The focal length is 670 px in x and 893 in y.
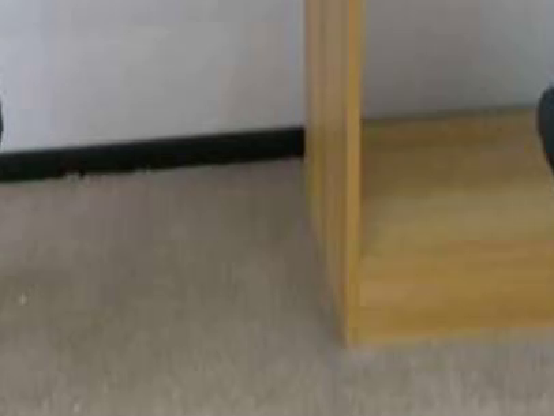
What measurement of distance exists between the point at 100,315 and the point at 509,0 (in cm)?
87.2

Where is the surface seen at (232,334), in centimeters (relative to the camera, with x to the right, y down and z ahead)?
(-6.3, 12.8, 90.6)

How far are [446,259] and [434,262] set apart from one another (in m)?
0.016

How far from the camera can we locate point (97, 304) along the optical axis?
96.3 cm

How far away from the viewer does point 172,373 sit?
2.796 feet

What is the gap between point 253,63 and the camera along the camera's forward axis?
126.0 cm

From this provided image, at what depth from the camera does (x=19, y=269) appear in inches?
40.64

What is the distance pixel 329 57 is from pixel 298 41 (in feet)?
1.217

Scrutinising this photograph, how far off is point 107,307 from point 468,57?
30.48 inches

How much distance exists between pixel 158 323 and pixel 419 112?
64.4cm

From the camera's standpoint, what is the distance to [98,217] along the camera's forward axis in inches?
45.39

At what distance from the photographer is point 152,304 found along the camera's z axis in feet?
3.152

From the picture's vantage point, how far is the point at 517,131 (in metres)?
1.170

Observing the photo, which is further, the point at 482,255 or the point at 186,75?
the point at 186,75

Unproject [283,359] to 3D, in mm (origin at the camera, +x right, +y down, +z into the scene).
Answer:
(6, 145, 868)

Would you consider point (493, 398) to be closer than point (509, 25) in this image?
Yes

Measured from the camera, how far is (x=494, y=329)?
90.7 cm

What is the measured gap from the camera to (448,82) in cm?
129.4

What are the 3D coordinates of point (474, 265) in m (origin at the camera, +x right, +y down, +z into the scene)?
(0.254, 0.054, 0.884)

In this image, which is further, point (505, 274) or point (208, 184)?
point (208, 184)

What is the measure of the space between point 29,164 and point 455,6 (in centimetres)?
85.8
